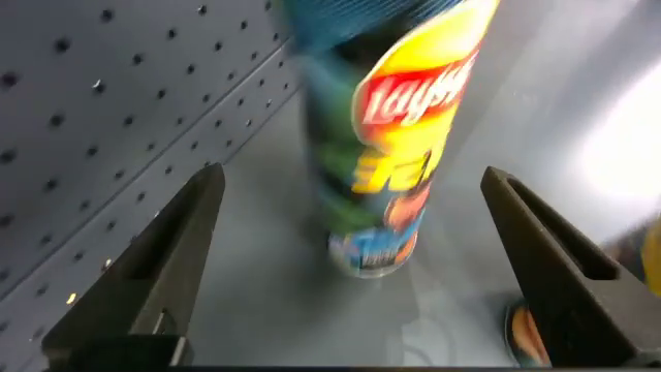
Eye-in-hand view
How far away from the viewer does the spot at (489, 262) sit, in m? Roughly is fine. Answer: The depth is 0.23 m.
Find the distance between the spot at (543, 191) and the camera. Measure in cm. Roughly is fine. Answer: 25 cm from the camera.
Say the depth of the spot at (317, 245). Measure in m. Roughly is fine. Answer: Around 0.25 m.
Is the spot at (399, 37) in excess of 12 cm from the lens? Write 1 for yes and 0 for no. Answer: 0
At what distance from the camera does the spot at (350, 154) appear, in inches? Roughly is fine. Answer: Roughly 5 in.
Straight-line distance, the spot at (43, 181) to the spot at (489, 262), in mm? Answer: It comes to 280 mm.
